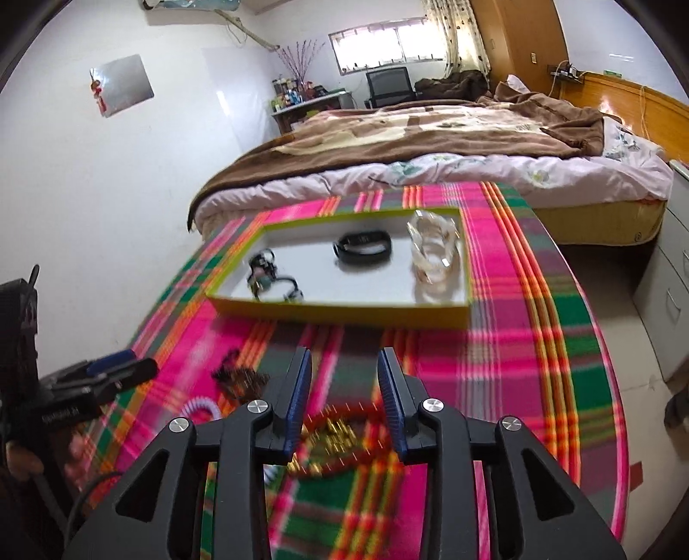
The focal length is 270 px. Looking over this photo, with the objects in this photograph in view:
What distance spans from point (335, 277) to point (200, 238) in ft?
5.24

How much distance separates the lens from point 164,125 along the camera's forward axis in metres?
1.14

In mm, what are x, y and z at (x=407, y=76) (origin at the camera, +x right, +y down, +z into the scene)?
(638, -2088, 1916)

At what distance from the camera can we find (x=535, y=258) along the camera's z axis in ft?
0.75

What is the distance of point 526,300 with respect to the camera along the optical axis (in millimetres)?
197

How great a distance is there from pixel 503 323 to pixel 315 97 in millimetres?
2889

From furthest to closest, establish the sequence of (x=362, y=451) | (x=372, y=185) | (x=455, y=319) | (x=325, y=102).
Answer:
(x=325, y=102)
(x=372, y=185)
(x=455, y=319)
(x=362, y=451)

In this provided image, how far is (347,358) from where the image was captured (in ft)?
0.70

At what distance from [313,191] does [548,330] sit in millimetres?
678

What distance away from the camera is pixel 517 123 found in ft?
2.86

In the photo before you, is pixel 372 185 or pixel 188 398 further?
pixel 372 185

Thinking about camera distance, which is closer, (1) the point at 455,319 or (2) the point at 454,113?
(1) the point at 455,319

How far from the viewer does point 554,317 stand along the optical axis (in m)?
0.17

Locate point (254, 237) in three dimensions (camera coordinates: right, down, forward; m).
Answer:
(-0.127, -0.075, 0.365)

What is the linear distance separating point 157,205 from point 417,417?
5.467ft

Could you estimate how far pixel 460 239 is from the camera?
0.27m

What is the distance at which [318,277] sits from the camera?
0.30m
